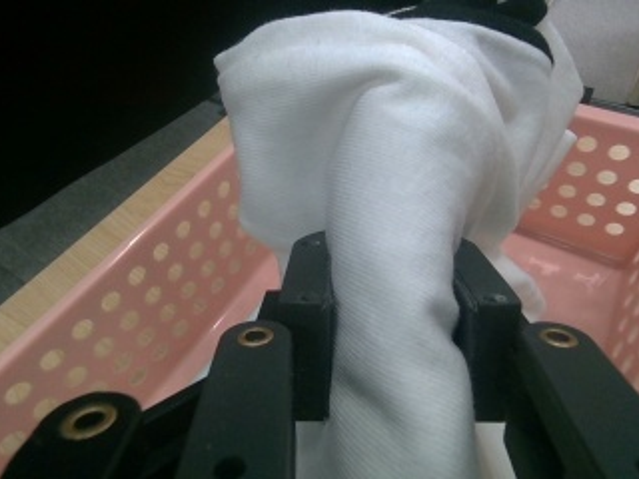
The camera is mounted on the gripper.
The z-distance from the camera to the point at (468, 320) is 2.8 in.
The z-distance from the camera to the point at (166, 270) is 8.3 in.
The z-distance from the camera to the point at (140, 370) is 8.5 in.
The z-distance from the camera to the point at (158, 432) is 2.5 in.
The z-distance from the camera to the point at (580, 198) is 9.1 in.
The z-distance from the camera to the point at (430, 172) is 3.0 in.
